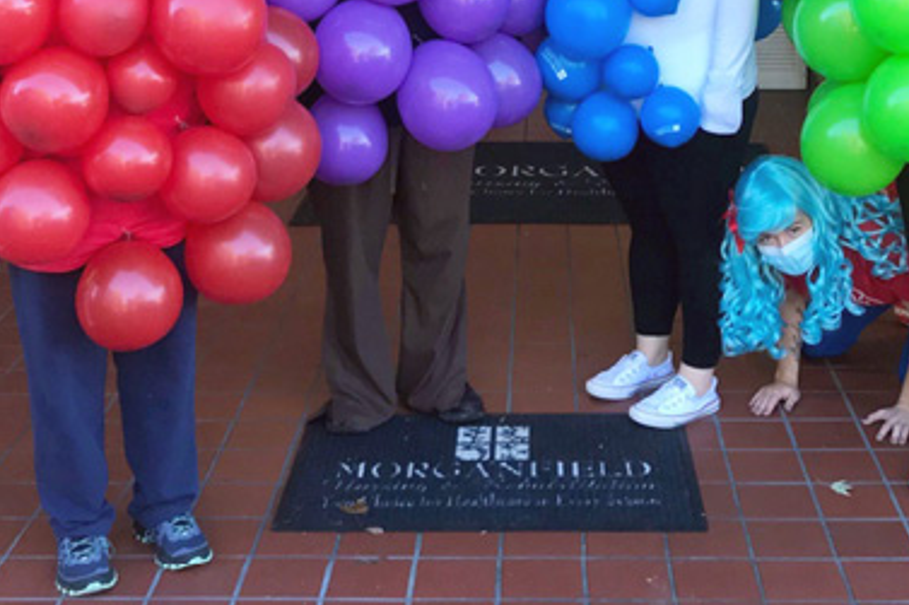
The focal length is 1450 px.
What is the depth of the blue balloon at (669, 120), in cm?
306.6
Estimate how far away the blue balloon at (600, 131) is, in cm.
308.6
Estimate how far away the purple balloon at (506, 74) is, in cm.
304.7
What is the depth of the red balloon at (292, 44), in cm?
266.2
